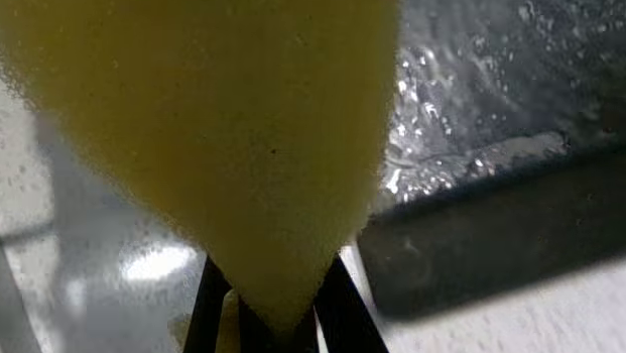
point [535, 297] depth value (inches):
12
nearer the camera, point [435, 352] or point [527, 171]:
point [435, 352]
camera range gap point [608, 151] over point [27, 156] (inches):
9
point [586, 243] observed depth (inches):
14
